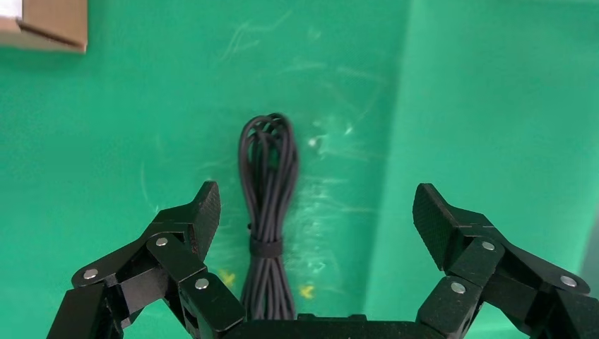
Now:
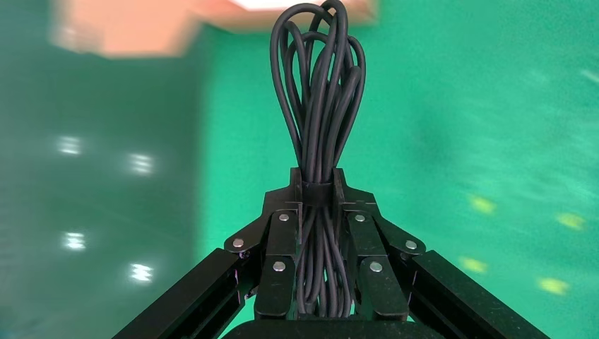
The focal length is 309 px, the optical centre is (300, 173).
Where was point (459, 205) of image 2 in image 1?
hidden
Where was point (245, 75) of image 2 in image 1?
out of view
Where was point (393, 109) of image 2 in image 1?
[134, 169]
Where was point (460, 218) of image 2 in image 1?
hidden
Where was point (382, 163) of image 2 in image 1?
[127, 234]
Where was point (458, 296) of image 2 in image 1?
on the gripper
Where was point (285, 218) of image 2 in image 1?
on the gripper
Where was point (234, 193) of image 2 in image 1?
out of view
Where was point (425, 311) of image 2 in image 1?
on the gripper
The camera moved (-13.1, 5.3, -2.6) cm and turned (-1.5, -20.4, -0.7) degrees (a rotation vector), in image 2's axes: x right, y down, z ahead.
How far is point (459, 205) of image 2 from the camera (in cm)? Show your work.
Same point in image 1: hidden, so can't triangulate
Estimated depth: about 29.0 cm
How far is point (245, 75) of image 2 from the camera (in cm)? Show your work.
Same point in image 1: out of view, so can't triangulate
Estimated depth: about 36.8 cm
